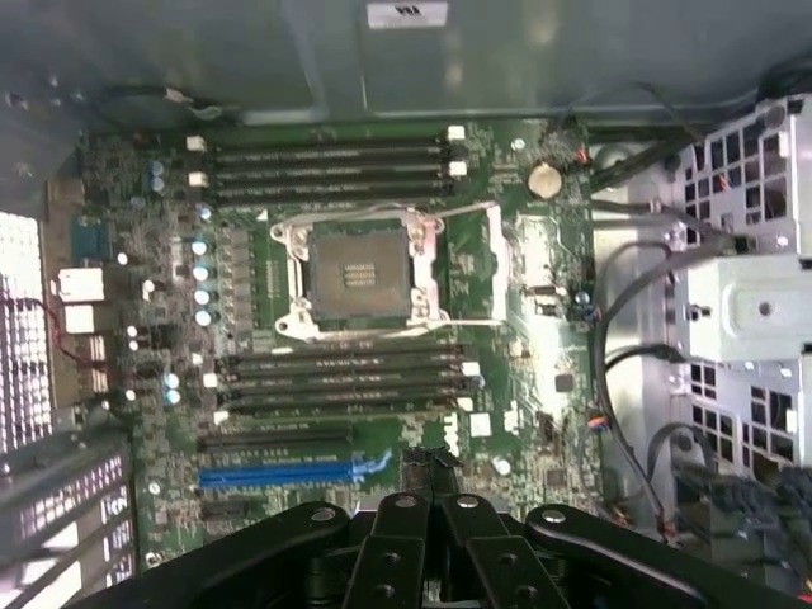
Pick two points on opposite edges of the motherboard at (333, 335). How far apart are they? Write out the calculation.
Actual size ≈ 29.0 cm
Endpoints: (95, 353), (595, 317)
Apparent size = √((595 − 95)² + (353 − 317)²) = 501 px
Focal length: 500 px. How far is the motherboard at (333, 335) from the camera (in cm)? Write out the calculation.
Distance from the camera = focal length × actual size / apparent size = 500 × 29.0 / 501 = 28.9 cm
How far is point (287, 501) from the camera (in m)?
0.300
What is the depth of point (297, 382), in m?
0.297
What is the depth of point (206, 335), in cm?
29.6
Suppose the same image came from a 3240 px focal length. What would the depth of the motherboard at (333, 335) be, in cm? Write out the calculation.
Distance from the camera = focal length × actual size / apparent size = 3240 × 29.0 / 501 = 187.5 cm
